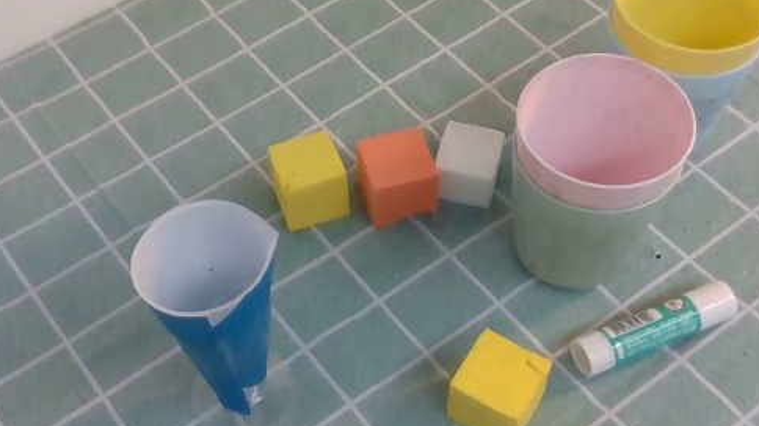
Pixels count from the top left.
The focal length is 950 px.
The picture puts the green cup located at 570,245 at a depth of 17.7 inches.
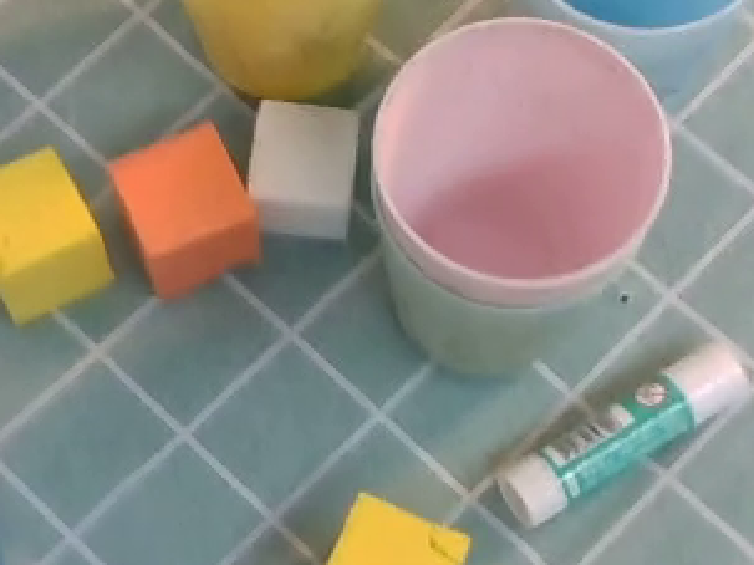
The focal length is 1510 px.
The picture puts the pink cup located at 523,138 at a depth of 17.3 inches.
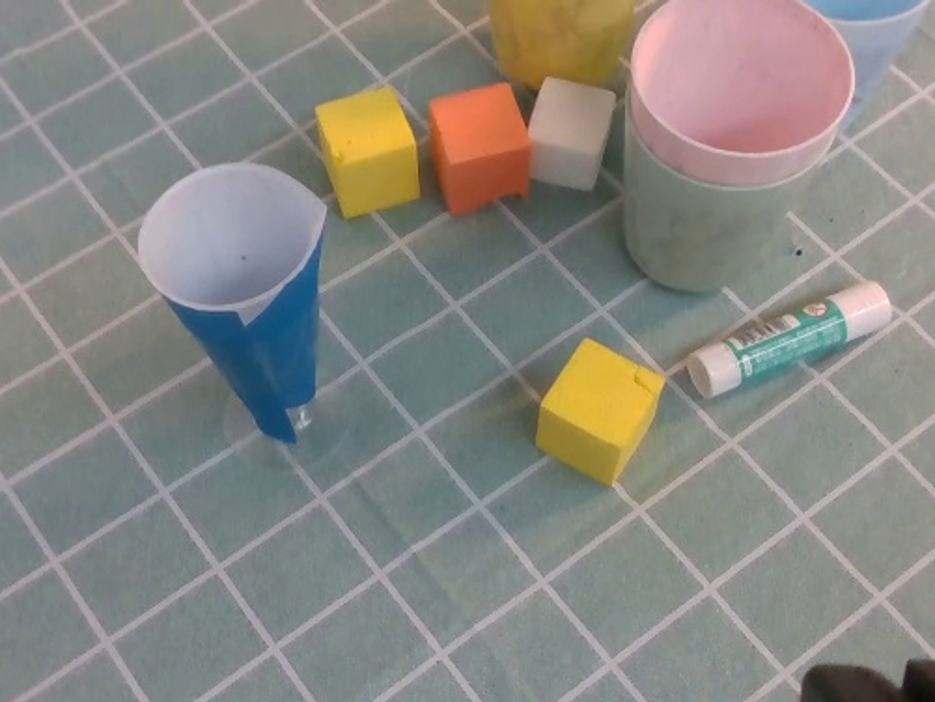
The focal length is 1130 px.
The picture puts the pink cup located at 739,83 at a depth of 17.3 inches.
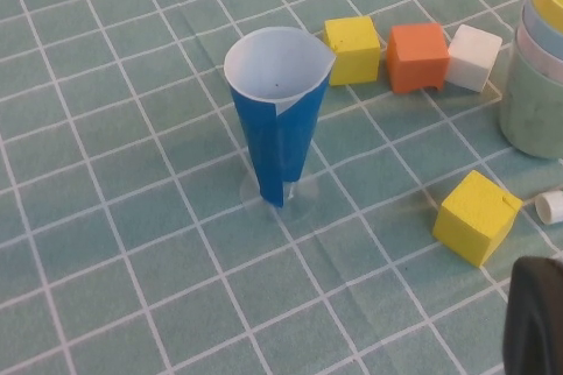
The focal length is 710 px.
The picture puts the white cube located at 473,48 at a depth of 19.9 inches.
